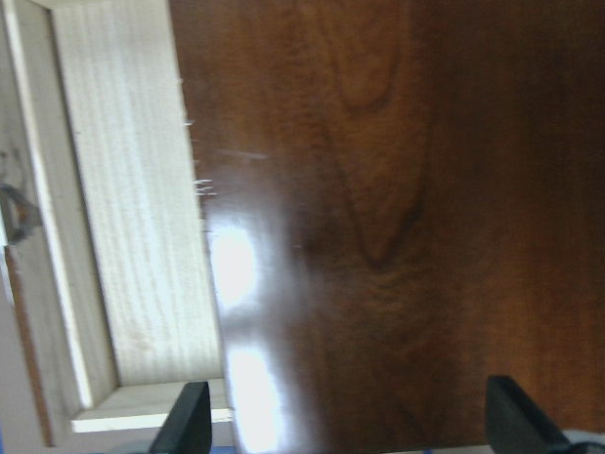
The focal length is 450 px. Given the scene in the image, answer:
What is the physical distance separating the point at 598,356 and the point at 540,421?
0.158 meters

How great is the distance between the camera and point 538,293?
0.235m

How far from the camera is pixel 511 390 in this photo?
0.432ft

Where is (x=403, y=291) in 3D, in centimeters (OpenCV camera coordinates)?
(5.3, 3.4, 23.9)

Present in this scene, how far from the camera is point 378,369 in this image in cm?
24.4

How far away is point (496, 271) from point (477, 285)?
0.012 meters

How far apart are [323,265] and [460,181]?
8.3cm

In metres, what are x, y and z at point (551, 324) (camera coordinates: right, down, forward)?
(0.132, 0.052, 0.237)

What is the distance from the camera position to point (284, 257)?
24.3 cm

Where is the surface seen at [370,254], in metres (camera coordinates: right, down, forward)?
(0.036, 0.014, 0.238)

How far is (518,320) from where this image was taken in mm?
238

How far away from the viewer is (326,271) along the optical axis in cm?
24.2

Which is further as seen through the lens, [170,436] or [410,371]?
[410,371]

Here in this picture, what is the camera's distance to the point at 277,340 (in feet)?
0.817

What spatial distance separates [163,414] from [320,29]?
0.833ft

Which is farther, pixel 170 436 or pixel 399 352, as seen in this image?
pixel 399 352

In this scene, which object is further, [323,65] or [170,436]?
[323,65]

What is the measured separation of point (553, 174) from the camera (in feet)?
0.741

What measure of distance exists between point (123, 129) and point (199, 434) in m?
0.236

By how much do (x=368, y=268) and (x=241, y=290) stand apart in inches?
2.76

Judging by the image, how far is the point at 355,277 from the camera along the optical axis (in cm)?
24.0
